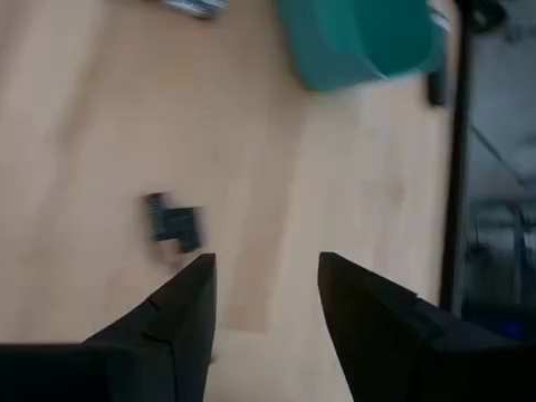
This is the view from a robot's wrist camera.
Q: What planar move lines the claw up with the teal bin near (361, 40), no forward motion?
(A) left by 5 inches, down by 3 inches
(B) left by 5 inches, up by 3 inches
(C) right by 5 inches, down by 3 inches
(D) right by 5 inches, up by 3 inches
A: D
Q: Can you tell how far the teal bin is from the camera?
(A) 31 inches
(B) 16 inches
A: B
